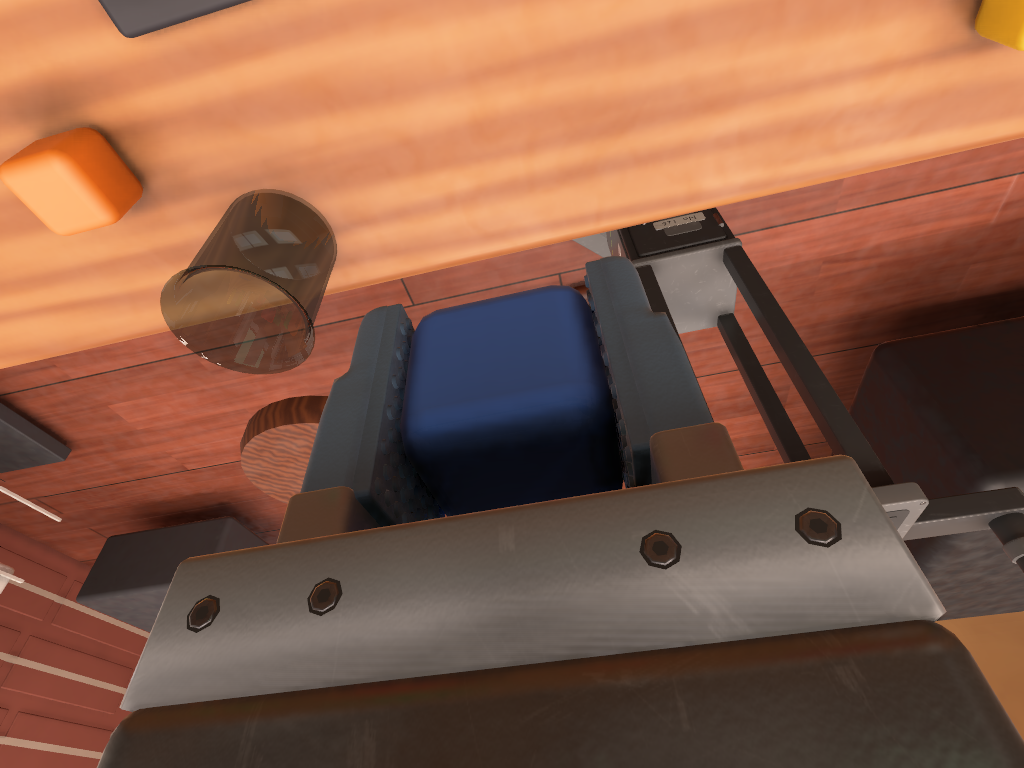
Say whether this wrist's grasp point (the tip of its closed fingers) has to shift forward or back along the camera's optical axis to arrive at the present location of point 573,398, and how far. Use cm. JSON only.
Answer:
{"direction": "back", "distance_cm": 4.0}

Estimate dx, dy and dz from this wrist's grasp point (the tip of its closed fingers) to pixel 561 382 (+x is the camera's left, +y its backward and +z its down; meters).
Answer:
(-0.010, 0.038, 0.011)

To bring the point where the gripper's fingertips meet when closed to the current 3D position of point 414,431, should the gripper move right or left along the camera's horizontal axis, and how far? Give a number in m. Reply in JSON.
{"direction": "left", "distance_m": 0.018}

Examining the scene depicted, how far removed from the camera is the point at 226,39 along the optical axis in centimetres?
25.8

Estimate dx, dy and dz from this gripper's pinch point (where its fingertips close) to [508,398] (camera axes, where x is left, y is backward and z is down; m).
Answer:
(0.000, 0.037, 0.014)

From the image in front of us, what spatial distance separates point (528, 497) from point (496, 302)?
4.3 cm

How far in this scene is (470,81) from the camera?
277 millimetres

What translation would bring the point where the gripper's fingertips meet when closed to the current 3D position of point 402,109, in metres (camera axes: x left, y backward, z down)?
(0.061, -0.155, -0.143)

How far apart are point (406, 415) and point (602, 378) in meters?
0.039

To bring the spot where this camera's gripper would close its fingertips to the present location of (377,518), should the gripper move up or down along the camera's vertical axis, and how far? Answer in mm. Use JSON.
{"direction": "down", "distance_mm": 35}

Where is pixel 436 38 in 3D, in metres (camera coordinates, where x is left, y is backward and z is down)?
(0.039, -0.262, -0.178)

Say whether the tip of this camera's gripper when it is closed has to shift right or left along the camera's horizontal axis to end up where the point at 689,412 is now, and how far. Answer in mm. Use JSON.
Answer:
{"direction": "right", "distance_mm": 29}

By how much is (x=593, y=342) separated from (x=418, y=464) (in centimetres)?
4.2

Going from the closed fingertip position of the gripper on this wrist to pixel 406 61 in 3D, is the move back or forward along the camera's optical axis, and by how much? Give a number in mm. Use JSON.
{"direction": "forward", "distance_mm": 138}

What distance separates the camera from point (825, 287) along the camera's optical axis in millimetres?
1422

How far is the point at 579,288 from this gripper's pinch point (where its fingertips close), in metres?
1.259

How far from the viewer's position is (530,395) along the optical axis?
0.305ft

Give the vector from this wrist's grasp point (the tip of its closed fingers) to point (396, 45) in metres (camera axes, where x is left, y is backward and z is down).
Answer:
(0.059, -0.132, -0.164)

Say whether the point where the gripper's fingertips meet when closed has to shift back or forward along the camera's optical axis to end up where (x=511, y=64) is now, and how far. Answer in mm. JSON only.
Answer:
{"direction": "forward", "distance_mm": 141}

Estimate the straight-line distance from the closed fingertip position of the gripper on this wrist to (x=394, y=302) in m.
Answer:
1.321
